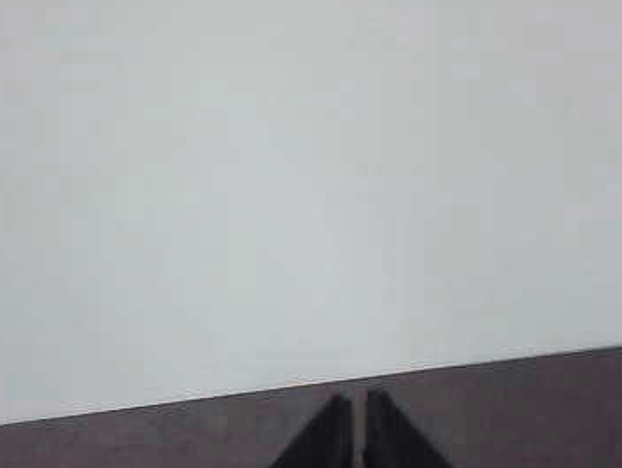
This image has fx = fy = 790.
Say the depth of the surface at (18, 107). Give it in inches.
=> about 32.6 inches
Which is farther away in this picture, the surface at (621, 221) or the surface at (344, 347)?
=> the surface at (344, 347)
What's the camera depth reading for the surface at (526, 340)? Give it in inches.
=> about 31.0 inches
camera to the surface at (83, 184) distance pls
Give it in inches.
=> about 33.0 inches
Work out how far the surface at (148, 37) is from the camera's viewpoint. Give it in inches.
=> about 30.4 inches
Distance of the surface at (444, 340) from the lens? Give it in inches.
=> about 31.8 inches
